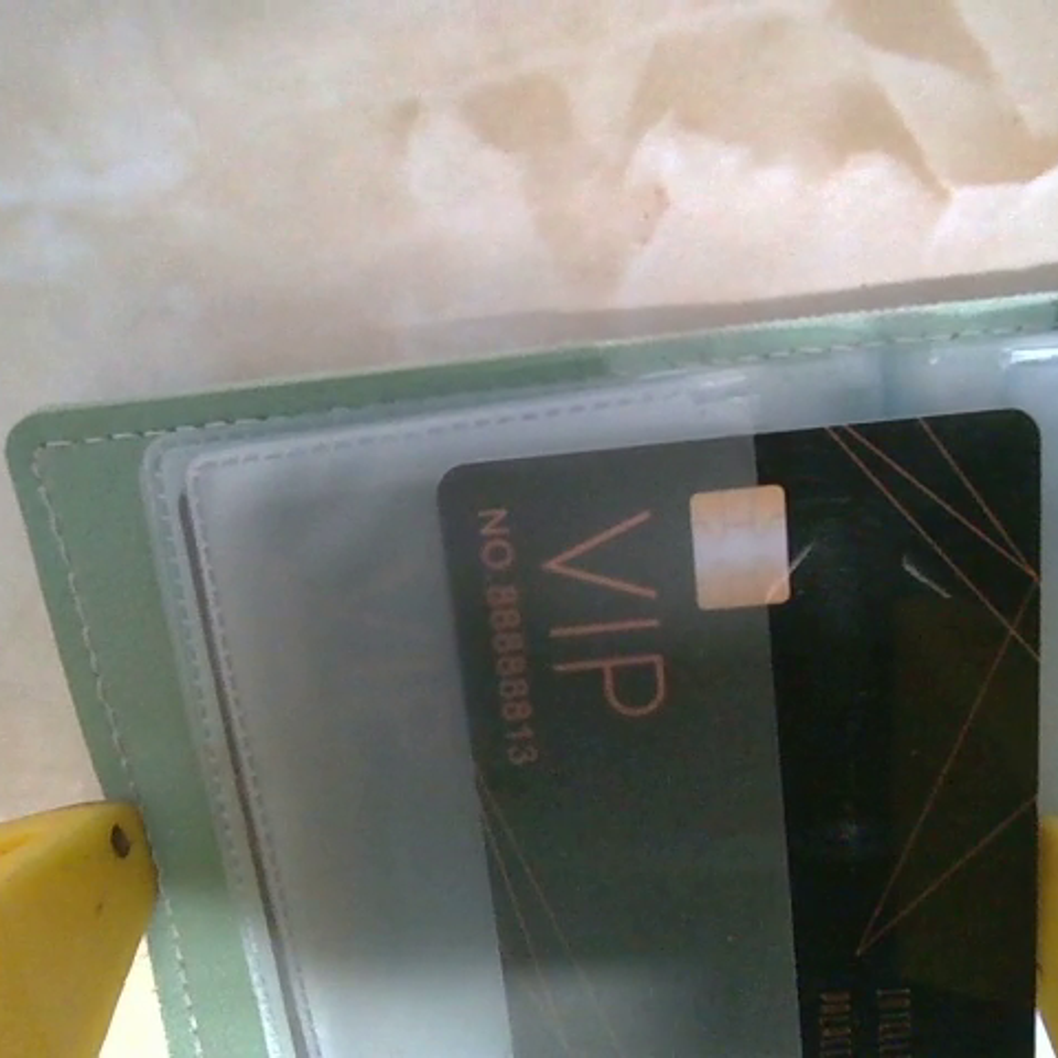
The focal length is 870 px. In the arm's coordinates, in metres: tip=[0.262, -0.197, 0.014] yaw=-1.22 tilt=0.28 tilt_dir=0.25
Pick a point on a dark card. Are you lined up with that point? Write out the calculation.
Dark card: at (752, 651)
Going straight down, the gripper lands at: (577, 852)
Error right in the image ≈ 0.016 m
Error up in the image ≈ 0.025 m
Image right, in the arm's axes = (cos(yaw), sin(yaw)) = (cos(-1.22), sin(-1.22)) = (0.344, -0.939)
Image up, in the arm's axes = (-sin(yaw), cos(yaw)) = (0.939, 0.344)
Move = error right * image right + error up * image up = 0.016 * (0.344, -0.939) + 0.025 * (0.939, 0.344) = (0.029, -0.006) m
Target = tip + move = (0.262, -0.197) + (0.029, -0.006) = (0.291, -0.203) m
Distance to move = sqrt(0.029^2 + (-0.006)^2) = 0.030 m
Lined up (within 0.02 m)? 0.030 >= 0.02, so no
